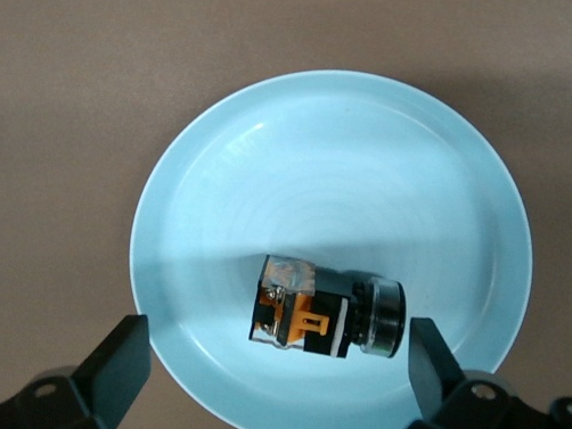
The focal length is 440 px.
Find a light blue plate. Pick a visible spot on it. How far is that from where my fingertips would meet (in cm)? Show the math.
Where the fingertips would meet: pixel (279, 341), depth ≈ 16.4 cm
Light blue plate: pixel (344, 170), depth ≈ 21.2 cm
Forward = object depth - fingertip depth = 21.2 - 16.4 = 4.8 cm
Right of the fingertips ≈ 2.8 cm
Down from the fingertips ≈ -6.4 cm
Total distance = sqrt(forward^2 + right^2 + down^2) = sqrt(4.8^2 + 2.8^2 + (-6.4)^2) = 8.5 cm
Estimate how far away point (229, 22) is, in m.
0.206
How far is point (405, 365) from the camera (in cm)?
22.8
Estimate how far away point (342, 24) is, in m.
0.205
